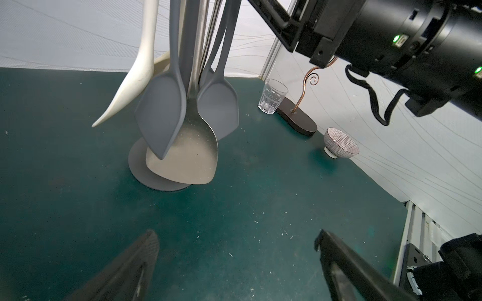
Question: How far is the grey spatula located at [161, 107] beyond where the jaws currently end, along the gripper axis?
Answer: 14.5 cm.

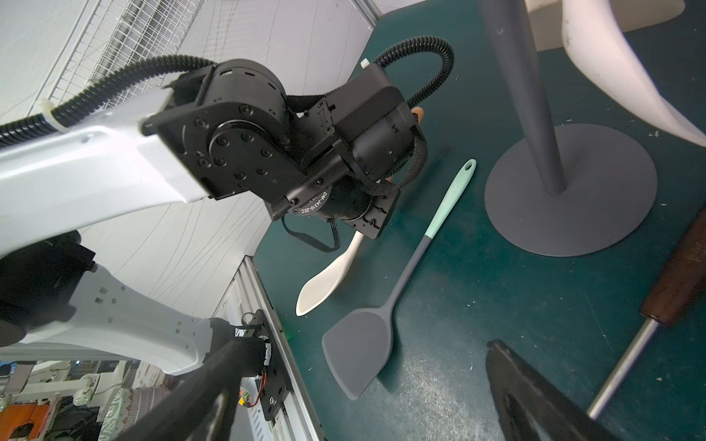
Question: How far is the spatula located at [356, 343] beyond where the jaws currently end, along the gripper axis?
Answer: 16.3 cm.

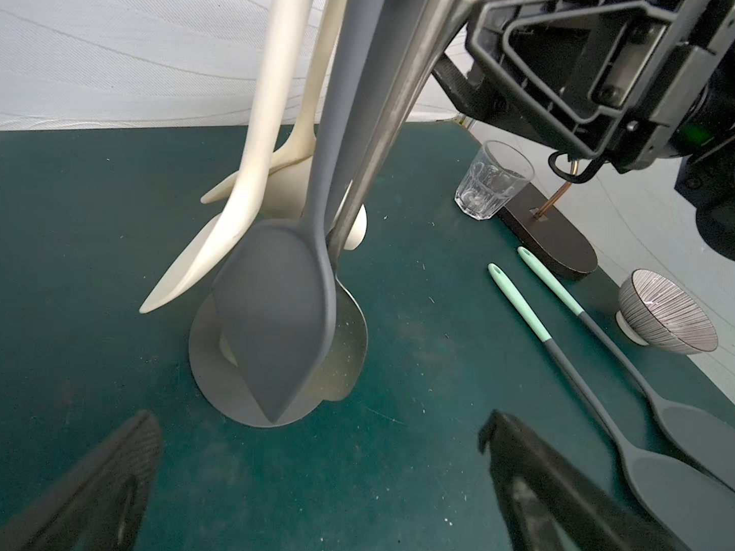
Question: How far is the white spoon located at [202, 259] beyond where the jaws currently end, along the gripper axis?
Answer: 9.4 cm.

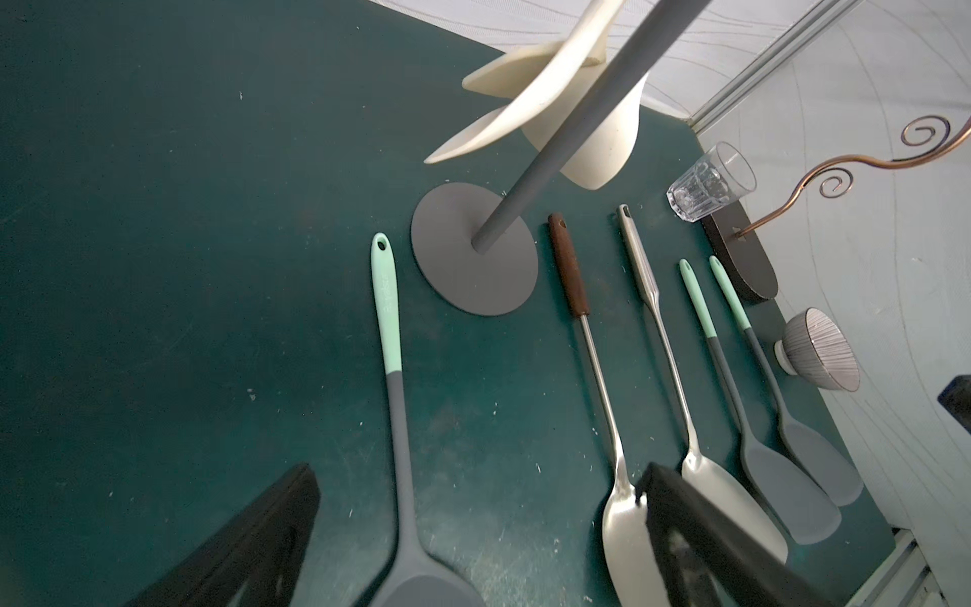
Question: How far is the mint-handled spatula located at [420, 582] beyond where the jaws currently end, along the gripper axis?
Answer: 5.3 cm.

